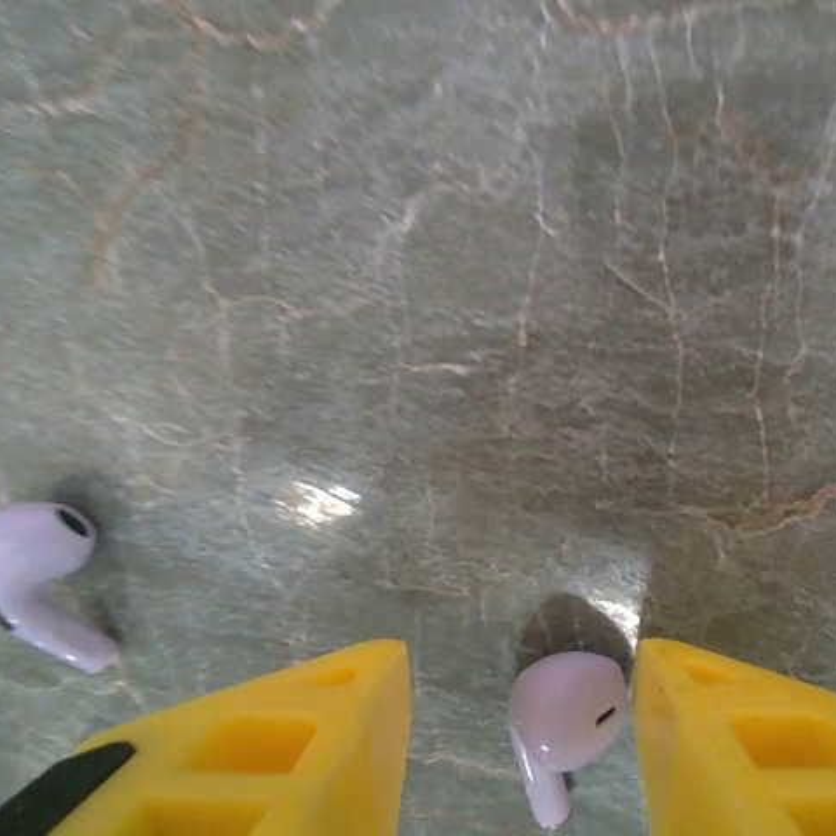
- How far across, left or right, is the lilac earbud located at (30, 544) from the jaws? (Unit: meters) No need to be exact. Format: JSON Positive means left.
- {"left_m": 0.08}
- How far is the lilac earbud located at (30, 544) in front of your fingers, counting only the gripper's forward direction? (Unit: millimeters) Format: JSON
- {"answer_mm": 16}
